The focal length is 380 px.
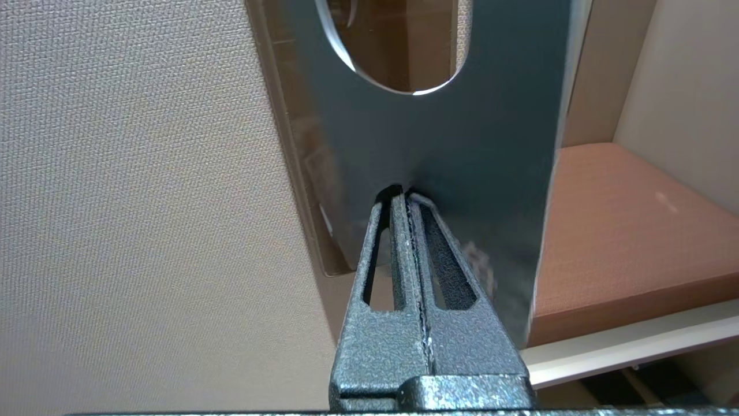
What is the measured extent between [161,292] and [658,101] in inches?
38.00

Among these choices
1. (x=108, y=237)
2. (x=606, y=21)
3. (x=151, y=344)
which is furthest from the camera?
(x=606, y=21)

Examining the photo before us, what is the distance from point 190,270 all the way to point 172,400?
119 millimetres

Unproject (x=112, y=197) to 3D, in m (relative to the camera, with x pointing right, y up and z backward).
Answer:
(-0.116, 0.008, -0.165)

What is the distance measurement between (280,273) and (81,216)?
9.7 cm

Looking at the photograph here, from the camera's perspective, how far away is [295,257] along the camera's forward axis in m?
0.207

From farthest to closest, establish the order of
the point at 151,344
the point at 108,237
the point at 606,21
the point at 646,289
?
the point at 606,21
the point at 646,289
the point at 151,344
the point at 108,237

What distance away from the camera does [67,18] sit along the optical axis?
5.00 inches

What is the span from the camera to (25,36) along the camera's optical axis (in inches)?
5.00

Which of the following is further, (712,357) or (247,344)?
(712,357)

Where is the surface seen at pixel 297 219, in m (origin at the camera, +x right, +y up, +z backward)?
(-0.039, -0.002, -0.193)

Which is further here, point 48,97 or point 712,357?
point 712,357

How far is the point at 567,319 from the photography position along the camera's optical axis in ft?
1.904

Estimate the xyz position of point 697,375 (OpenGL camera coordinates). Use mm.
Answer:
(732, -361, -838)

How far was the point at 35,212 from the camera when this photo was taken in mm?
161

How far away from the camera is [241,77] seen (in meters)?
0.149

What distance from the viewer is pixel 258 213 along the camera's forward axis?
7.33 inches

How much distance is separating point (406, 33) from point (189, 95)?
89mm

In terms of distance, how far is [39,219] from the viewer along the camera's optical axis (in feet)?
0.533

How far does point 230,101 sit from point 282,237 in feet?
0.245

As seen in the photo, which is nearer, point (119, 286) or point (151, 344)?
point (119, 286)

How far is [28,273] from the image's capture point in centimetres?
17.6

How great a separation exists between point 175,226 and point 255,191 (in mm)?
43
